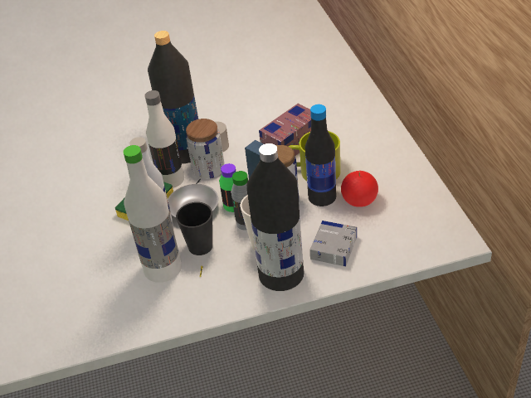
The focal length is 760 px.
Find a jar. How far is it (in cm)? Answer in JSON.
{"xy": [205, 148], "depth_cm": 163.3}
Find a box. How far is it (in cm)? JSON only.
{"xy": [333, 243], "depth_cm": 148.5}
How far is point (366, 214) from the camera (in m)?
1.576
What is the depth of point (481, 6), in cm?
149.1
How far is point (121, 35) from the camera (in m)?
2.190
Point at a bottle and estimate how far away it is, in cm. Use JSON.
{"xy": [320, 160], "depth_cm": 151.9}
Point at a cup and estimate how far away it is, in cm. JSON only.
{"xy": [197, 235], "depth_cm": 148.1}
